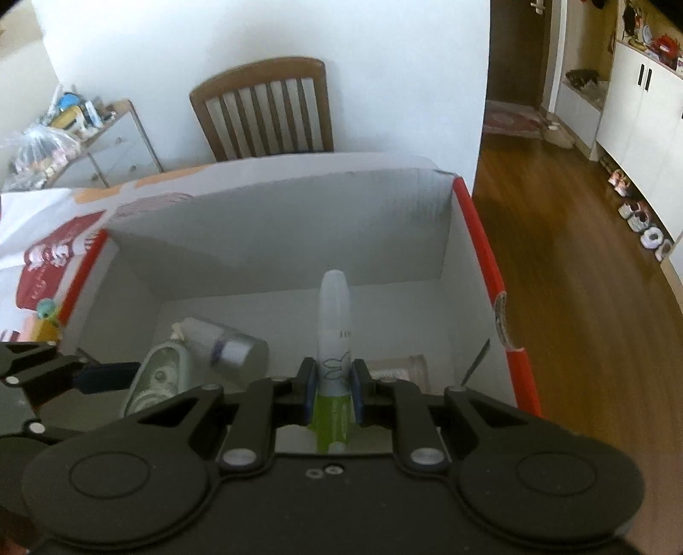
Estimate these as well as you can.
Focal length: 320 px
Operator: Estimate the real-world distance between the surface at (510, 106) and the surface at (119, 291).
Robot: Looks like 293.4 cm.
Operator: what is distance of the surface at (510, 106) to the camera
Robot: About 205.1 cm from the camera.
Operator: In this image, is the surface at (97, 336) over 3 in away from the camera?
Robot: Yes
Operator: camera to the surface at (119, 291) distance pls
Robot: I'd estimate 23.0 cm.
